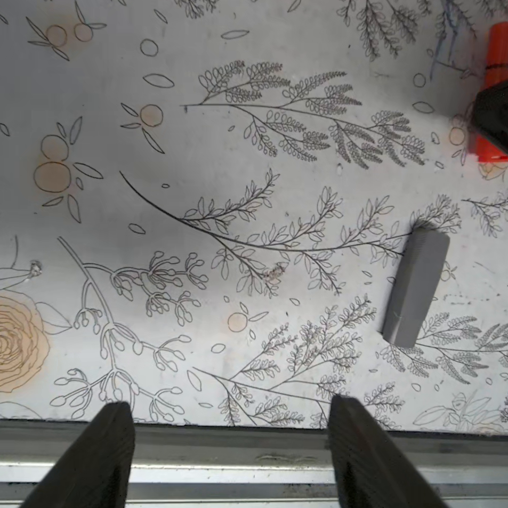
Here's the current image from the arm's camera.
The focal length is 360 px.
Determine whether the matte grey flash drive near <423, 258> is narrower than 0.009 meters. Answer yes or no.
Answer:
No
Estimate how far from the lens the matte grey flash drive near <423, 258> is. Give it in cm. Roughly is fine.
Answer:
17
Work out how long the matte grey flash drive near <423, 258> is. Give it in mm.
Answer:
55
